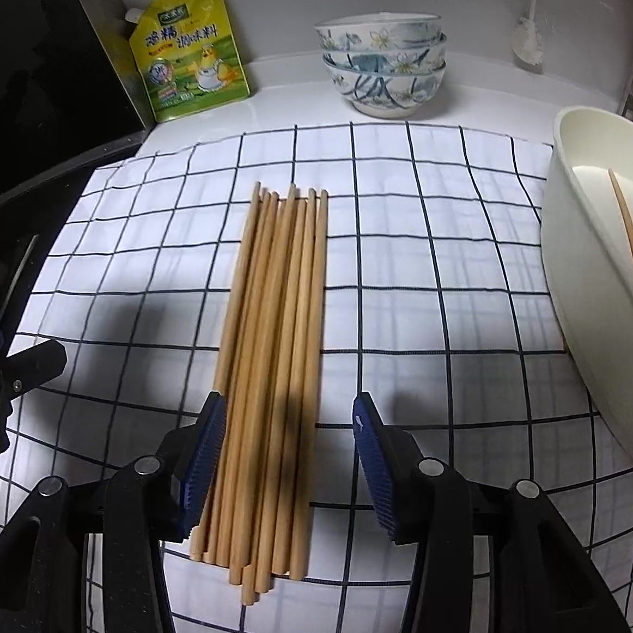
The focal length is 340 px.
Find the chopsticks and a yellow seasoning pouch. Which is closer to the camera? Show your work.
Chopsticks: pixel (273, 367), depth ≈ 17.6 cm
Yellow seasoning pouch: pixel (192, 58), depth ≈ 28.8 cm
Depths: 17.6 < 28.8
Answer: chopsticks
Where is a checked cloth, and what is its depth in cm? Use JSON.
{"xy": [424, 292], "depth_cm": 18.1}
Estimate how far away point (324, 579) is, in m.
0.123
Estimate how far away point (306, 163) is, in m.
0.242
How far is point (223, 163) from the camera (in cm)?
25.8
